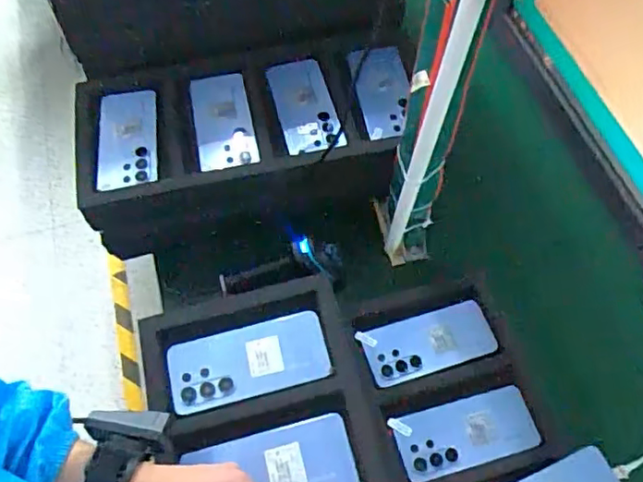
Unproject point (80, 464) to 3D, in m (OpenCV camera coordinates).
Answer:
(-0.183, 0.171, 0.444)

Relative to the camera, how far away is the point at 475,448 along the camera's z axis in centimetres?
70.9

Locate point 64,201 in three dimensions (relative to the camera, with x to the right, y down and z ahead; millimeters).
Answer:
(-743, -113, 1683)

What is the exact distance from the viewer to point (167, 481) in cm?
45.9

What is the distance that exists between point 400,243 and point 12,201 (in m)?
1.298

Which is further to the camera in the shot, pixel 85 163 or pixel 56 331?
pixel 56 331

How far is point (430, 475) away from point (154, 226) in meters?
0.459

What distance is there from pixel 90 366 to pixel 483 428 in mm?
1104

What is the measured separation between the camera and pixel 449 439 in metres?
0.712

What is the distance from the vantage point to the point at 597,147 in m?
0.423

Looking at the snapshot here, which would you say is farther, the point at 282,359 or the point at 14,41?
the point at 14,41

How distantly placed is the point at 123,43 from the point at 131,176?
0.189 meters

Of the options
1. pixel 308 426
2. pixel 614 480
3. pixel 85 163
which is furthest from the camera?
pixel 85 163

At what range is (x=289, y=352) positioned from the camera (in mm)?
635

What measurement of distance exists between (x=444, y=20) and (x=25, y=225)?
1452 mm

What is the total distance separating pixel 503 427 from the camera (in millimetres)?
719

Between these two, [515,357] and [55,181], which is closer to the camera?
[515,357]

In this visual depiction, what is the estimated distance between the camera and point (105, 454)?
1.487ft

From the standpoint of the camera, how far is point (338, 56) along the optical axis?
0.852 meters

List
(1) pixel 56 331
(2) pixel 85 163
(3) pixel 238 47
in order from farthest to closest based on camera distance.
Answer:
(1) pixel 56 331
(3) pixel 238 47
(2) pixel 85 163

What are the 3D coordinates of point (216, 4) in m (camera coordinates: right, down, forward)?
(-0.144, -0.326, 0.801)

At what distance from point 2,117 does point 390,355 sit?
1556mm

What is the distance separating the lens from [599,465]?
2.233 ft
